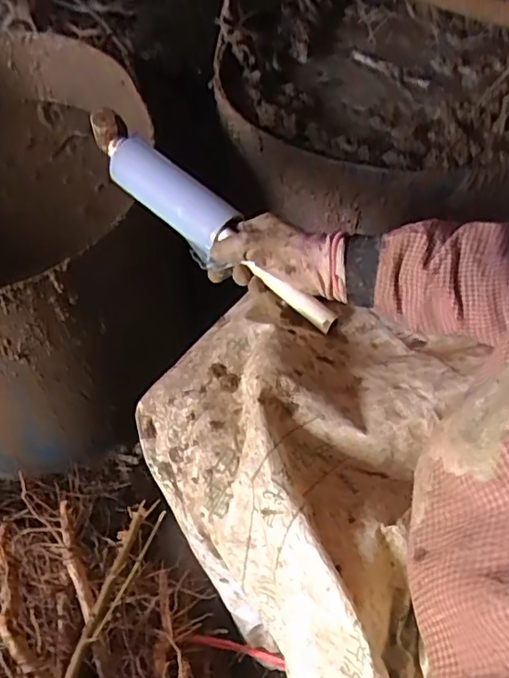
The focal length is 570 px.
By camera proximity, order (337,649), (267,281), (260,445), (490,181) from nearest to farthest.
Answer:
(337,649)
(260,445)
(267,281)
(490,181)

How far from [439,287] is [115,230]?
35.6 centimetres

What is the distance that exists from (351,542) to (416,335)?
210 mm

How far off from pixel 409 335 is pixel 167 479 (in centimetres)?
26.2

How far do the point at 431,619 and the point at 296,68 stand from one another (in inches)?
31.97

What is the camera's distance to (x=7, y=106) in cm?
101.5

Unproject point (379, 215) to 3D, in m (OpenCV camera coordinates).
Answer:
(0.163, -0.156, 0.766)

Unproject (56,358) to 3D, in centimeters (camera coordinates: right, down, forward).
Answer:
(-23.9, 2.6, 69.9)

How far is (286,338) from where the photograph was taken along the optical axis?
0.519 m

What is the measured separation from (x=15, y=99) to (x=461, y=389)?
89.5 centimetres

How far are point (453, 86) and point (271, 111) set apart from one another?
291 mm

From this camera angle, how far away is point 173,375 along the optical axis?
1.783 feet

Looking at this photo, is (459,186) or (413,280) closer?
(413,280)

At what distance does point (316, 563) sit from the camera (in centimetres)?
39.0

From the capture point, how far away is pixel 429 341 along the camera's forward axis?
1.743 feet

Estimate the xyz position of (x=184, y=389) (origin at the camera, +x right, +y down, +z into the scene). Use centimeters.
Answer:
(-6.3, 4.7, 51.9)

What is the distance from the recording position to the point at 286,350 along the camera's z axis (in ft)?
1.666

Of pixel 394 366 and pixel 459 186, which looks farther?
pixel 459 186

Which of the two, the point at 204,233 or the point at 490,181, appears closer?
the point at 204,233

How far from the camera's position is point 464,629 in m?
0.247

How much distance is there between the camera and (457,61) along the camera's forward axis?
0.906 meters

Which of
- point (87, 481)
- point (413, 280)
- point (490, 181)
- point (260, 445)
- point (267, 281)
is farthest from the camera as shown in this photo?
point (87, 481)

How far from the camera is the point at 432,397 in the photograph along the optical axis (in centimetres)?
46.8
